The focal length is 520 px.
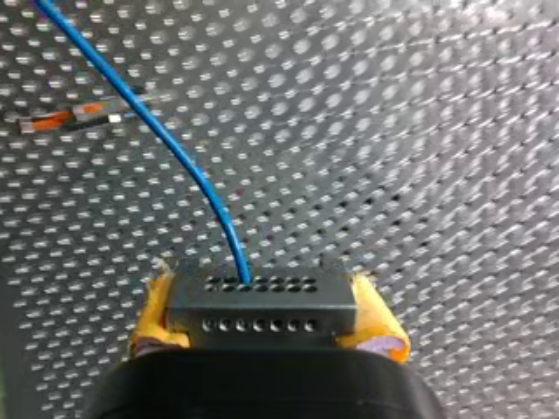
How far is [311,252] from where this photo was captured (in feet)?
1.371

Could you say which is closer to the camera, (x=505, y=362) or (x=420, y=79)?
(x=420, y=79)

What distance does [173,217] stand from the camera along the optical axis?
1.351 feet

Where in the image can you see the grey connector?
(261, 306)

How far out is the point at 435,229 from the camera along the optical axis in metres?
0.413

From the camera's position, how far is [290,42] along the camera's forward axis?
378 millimetres

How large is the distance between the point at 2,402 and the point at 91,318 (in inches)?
4.72

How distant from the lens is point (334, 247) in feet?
1.371

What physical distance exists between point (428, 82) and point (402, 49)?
3.0cm

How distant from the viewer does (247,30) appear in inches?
14.81

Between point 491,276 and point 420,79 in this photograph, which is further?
point 491,276

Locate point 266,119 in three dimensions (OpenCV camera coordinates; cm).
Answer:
(-1.0, -6.7, 39.1)

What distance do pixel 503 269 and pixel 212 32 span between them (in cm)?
28.6

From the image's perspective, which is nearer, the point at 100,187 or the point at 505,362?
the point at 100,187

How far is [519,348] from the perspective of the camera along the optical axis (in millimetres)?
440

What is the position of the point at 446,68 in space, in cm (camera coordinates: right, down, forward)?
(11.8, -9.9, 38.3)

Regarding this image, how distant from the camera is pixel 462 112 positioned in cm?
39.0
